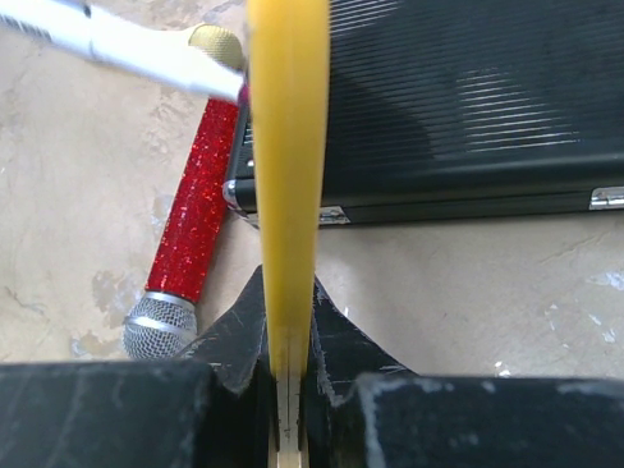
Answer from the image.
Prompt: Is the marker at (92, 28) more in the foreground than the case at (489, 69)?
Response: yes

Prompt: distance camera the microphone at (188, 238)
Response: 358mm

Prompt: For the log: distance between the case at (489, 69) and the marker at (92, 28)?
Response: 252mm

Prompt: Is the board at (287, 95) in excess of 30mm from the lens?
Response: yes

